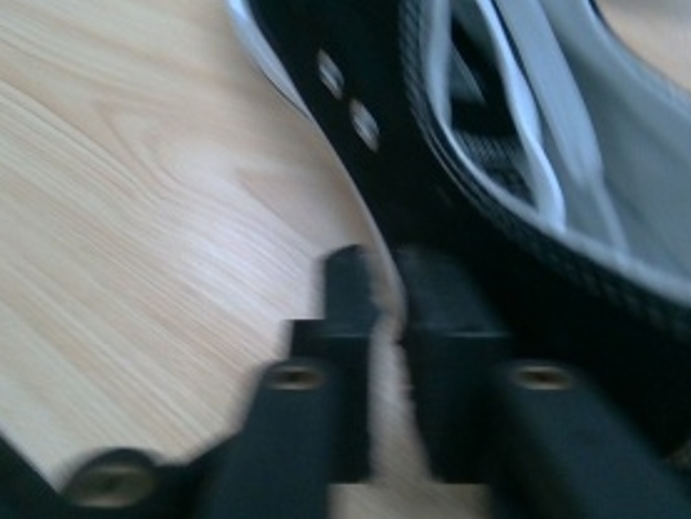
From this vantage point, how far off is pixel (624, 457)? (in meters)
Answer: Approximately 0.056 m.
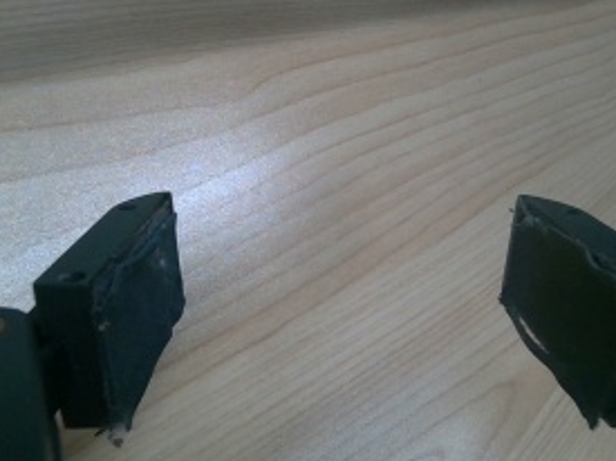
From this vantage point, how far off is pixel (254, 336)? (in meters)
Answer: Approximately 0.128 m.
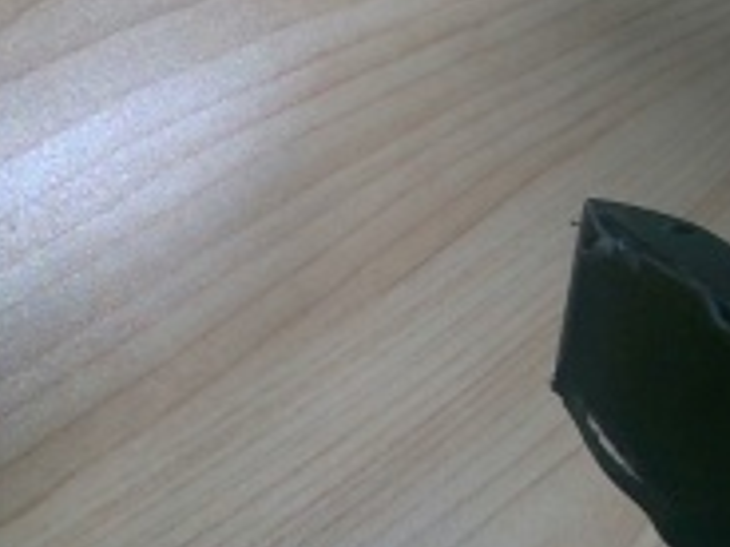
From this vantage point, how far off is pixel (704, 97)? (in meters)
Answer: Approximately 0.245 m.
